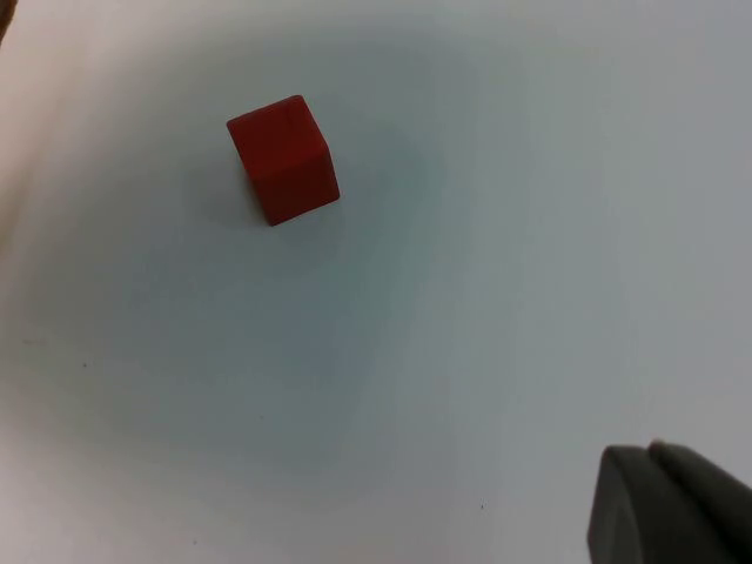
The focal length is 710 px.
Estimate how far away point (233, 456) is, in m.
0.39
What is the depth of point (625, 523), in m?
0.10
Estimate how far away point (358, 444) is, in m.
0.38
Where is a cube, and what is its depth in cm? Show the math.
Pixel: (280, 143)
Edges: (265, 107), (307, 210)
Span in pixels = √((307 − 265)² + (210 − 107)²) = 111 px
Real span ≈ 6.7 cm
Depth = focal length × real span / span in pixels = 710 × 6.7 / 111 = 42.9 cm
